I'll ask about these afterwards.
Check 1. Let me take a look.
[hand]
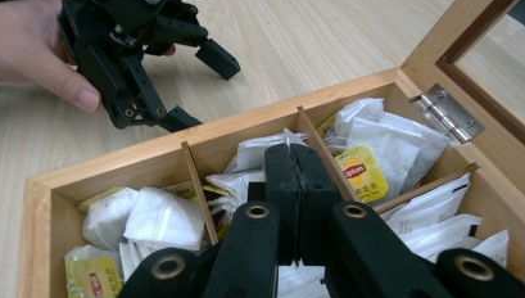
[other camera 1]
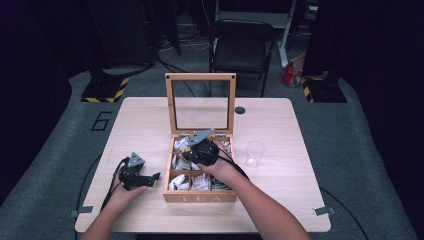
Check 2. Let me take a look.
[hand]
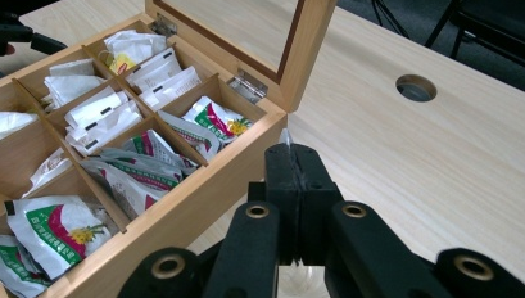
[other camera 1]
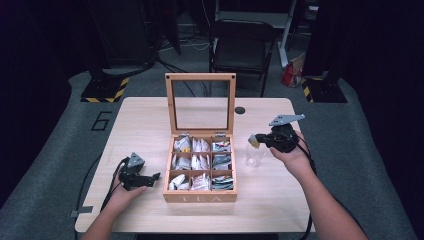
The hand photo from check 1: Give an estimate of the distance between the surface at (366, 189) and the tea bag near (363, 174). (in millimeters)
9 millimetres
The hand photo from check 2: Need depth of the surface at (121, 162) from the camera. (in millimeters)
207 millimetres
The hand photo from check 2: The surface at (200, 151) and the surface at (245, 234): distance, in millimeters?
176 millimetres
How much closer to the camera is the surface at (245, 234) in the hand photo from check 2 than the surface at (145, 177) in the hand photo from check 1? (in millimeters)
94 millimetres
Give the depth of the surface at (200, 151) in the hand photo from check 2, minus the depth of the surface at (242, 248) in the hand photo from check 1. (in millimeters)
173 millimetres
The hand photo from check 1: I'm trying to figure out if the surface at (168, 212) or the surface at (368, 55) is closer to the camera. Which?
The surface at (168, 212)
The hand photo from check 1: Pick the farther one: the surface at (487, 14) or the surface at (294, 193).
The surface at (487, 14)
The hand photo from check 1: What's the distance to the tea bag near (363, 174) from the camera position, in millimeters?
157 millimetres
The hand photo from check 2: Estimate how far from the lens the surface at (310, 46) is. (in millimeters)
200 millimetres
